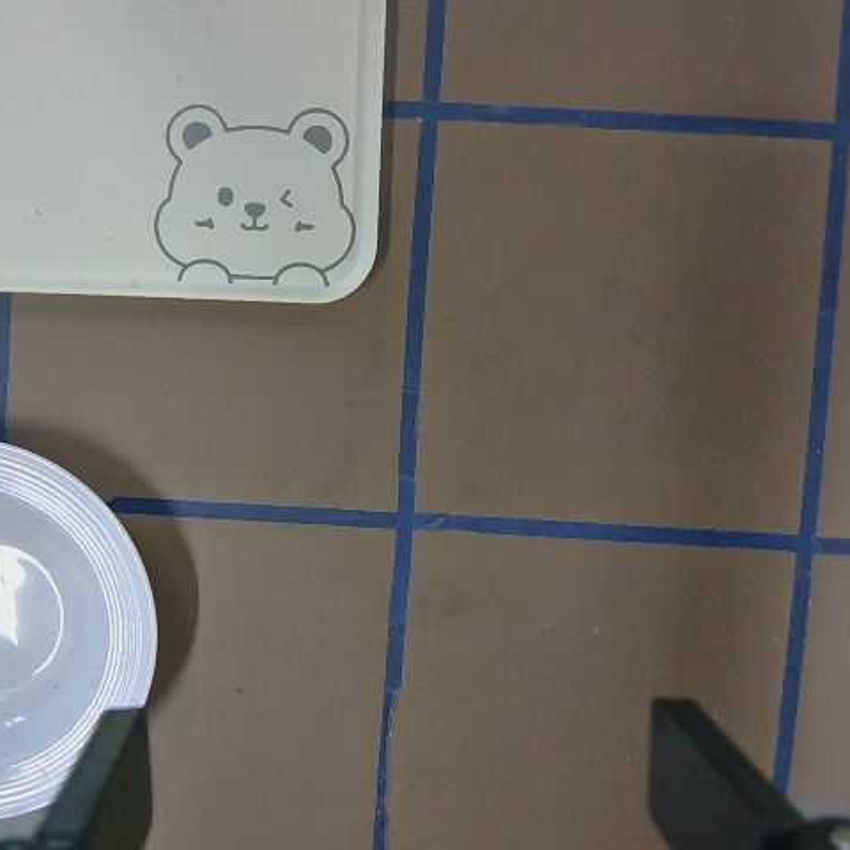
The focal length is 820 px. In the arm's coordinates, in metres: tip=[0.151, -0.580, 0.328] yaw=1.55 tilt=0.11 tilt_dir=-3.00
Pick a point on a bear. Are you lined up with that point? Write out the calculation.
Bear: at (252, 211)
Going straight down, the gripper lands at: (366, 520)
Gap right in the image ≈ -0.062 m
Gap up in the image ≈ 0.182 m
Image right, in the arm's axes = (cos(yaw), sin(yaw)) = (cos(1.55), sin(1.55)) = (0.021, 1.000)
Image up, in the arm's axes = (-sin(yaw), cos(yaw)) = (-1.000, 0.021)
Move = gap right × image right + gap up × image up = -0.062 × (0.021, 1.000) + 0.182 × (-1.000, 0.021) = (-0.183, -0.058) m
New position = tip + move = (0.151, -0.580) + (-0.183, -0.058) = (-0.032, -0.638) m
Length of the move = √((-0.183)² + (-0.058)²) = 0.192 m
Lined up (within 0.02 m)? 0.192 ≥ 0.02, so no
